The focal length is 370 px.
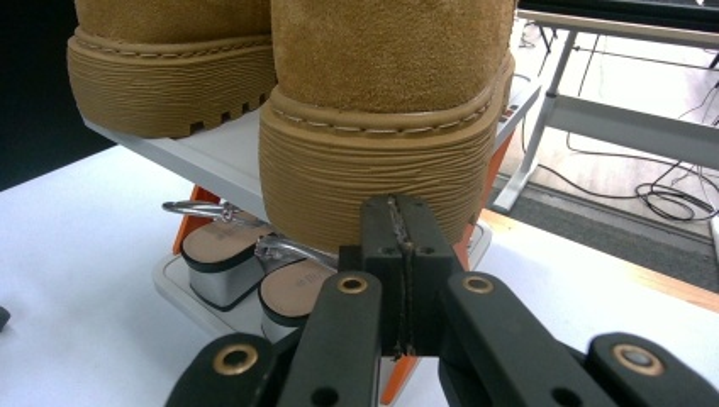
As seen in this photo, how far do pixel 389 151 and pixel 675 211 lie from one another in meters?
1.93

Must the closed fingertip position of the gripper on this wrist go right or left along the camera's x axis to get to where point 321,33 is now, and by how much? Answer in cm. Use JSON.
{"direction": "left", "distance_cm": 2.1}

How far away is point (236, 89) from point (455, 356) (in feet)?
0.64

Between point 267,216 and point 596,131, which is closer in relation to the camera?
point 267,216

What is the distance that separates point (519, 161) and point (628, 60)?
1.870ft

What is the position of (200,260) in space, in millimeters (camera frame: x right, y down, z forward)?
(-120, 44, 279)

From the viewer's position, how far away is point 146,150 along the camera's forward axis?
0.20 metres

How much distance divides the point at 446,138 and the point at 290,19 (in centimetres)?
6.6

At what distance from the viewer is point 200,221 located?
349 millimetres

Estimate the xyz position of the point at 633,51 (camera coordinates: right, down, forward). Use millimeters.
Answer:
(1028, -567, 1369)

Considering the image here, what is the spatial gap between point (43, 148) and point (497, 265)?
36.62 inches

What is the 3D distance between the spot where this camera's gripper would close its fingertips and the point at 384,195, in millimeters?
9

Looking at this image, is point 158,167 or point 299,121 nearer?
point 299,121

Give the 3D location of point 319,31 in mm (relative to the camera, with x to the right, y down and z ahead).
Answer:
(-13, -55, 119)

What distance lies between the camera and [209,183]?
17.4 centimetres

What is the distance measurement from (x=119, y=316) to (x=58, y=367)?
0.161ft

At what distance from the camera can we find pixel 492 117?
135 millimetres

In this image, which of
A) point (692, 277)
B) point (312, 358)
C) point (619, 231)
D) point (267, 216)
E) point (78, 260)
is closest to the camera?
point (312, 358)

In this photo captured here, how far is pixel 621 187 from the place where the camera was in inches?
65.20

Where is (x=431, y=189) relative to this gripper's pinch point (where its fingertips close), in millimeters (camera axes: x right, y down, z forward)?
(14, -11, 4)

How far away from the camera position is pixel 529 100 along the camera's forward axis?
0.26 m

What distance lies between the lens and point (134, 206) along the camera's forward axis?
1.381 feet

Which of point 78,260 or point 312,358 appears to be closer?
point 312,358

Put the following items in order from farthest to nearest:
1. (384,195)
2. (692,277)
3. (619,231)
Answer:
(619,231) > (692,277) > (384,195)

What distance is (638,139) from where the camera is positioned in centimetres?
140.8

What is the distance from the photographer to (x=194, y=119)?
0.20 meters

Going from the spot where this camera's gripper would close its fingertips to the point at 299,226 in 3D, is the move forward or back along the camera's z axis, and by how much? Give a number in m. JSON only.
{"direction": "forward", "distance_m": 0.028}
